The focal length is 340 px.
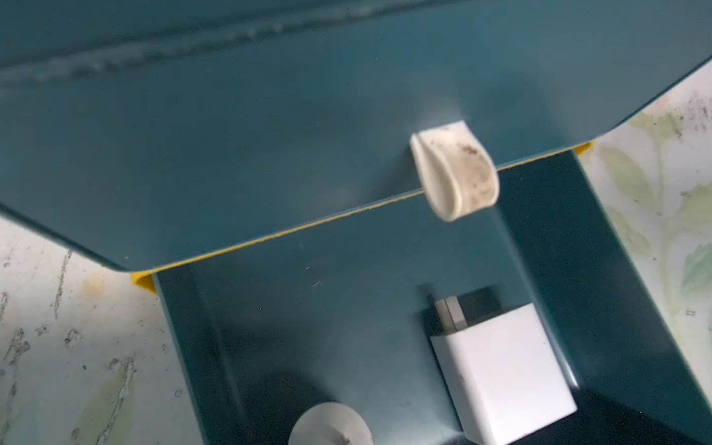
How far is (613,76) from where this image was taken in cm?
9.7

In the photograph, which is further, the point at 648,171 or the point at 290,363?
the point at 648,171

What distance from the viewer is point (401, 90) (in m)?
0.072

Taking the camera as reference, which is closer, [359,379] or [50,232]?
[50,232]

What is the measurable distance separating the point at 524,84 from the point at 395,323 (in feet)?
0.419

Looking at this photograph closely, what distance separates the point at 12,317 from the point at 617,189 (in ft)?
1.189

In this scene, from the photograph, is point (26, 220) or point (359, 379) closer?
point (26, 220)

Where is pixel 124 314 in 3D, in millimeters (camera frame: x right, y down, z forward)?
(-121, 45, 166)

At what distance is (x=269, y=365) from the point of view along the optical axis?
6.54 inches

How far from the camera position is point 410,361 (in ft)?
0.583

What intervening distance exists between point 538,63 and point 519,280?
0.478 ft

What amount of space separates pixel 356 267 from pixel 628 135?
0.218 m

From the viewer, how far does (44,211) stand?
0.064 metres

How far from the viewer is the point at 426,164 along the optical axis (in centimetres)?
8.8

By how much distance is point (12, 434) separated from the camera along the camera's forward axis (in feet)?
0.466

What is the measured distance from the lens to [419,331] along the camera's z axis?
0.601ft

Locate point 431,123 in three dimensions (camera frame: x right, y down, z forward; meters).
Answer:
(0.018, -0.022, 0.086)

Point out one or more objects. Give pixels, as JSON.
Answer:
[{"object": "white plug", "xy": [330, 441]}]
